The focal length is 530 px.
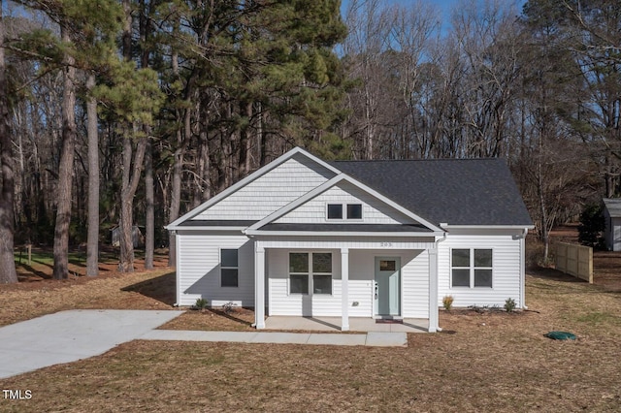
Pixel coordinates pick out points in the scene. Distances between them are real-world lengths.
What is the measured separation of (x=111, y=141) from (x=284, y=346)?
39929mm

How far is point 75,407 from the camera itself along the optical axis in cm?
862

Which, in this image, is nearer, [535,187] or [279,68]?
[279,68]

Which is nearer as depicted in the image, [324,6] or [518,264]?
[518,264]

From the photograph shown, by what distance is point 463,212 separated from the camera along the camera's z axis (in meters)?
17.4

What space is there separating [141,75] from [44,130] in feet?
118

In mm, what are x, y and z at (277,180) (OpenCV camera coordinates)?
(-1116, -857, 17625)

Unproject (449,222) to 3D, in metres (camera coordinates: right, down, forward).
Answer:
(4.47, 0.51, 16.98)

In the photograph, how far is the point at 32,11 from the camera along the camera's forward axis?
17328mm

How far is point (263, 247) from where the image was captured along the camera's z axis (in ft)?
48.2

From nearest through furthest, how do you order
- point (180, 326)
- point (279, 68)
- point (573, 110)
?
1. point (180, 326)
2. point (279, 68)
3. point (573, 110)

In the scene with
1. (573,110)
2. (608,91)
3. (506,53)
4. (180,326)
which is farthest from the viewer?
(506,53)

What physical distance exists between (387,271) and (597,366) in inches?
252

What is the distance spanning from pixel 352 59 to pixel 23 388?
34211 mm

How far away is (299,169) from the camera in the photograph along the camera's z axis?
17.5 meters

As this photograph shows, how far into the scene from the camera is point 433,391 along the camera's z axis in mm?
9500

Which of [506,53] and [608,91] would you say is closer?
[608,91]

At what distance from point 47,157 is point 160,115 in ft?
94.5

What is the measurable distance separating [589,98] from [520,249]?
17.1m

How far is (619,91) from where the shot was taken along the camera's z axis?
2625 cm

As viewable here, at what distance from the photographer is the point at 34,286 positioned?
1998cm

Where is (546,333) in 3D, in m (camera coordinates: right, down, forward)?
(6.27, 3.36, 14.04)

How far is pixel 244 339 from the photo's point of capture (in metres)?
13.3
